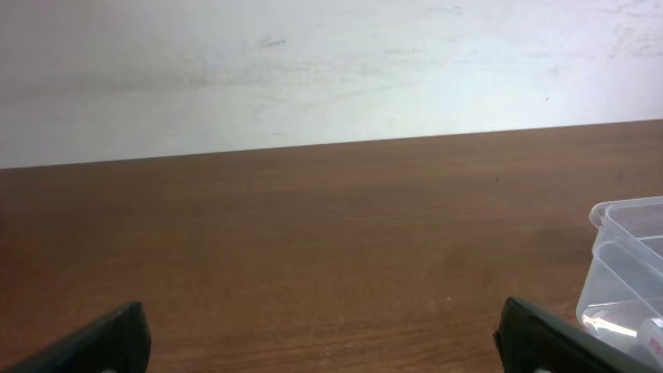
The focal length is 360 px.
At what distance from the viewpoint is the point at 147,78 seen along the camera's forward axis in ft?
1.836

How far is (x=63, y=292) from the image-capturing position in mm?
354

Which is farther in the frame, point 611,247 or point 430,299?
point 430,299

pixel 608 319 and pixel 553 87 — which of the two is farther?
pixel 553 87

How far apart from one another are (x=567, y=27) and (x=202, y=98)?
0.584 metres

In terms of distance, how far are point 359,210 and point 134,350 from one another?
371mm

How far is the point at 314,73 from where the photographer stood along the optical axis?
22.58 inches

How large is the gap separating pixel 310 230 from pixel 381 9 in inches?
13.60

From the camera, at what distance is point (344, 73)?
1.891 feet

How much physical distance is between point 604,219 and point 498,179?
0.251m

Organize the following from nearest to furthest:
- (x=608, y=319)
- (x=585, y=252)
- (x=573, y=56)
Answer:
(x=608, y=319)
(x=585, y=252)
(x=573, y=56)

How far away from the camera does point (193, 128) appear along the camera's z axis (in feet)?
1.988

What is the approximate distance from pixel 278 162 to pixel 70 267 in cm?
30.5

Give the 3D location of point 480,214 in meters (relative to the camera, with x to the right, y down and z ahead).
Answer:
(0.175, 0.034, 0.427)

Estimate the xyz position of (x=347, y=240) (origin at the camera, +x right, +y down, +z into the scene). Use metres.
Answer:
(0.018, 0.060, 0.400)

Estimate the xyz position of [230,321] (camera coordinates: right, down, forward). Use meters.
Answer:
(-0.088, 0.117, 0.312)

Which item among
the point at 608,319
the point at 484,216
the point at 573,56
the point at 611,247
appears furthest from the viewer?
the point at 573,56

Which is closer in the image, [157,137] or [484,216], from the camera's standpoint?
[484,216]

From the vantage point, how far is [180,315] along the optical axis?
1.053 feet

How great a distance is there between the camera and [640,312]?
10.13 inches

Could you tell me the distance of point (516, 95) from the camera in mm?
611

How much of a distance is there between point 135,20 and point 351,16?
31.3 cm

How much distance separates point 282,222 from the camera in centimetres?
43.7
